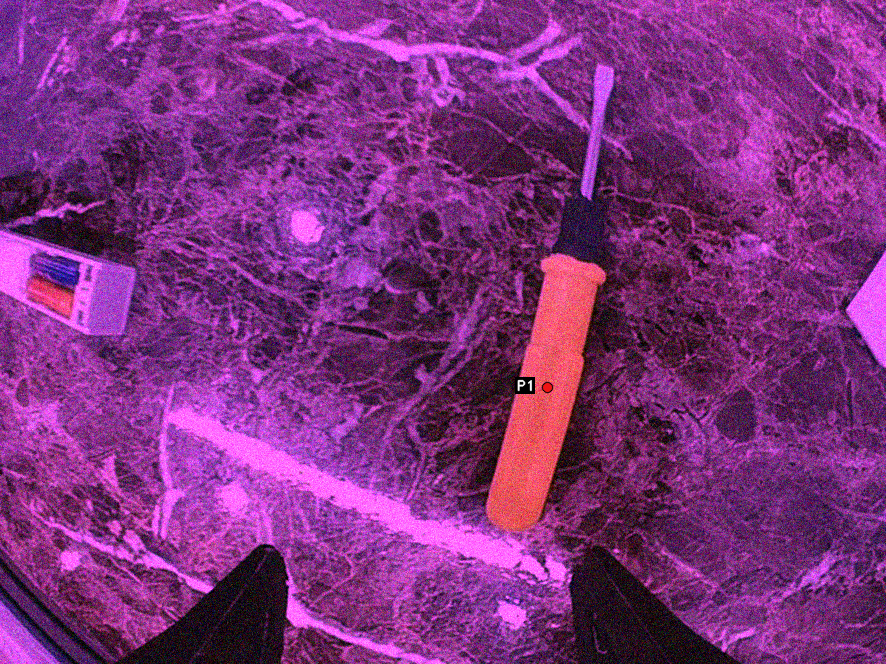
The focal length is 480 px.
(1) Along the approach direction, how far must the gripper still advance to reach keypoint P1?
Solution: 1.8 in.
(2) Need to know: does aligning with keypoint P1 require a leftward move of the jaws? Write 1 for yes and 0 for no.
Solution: 0
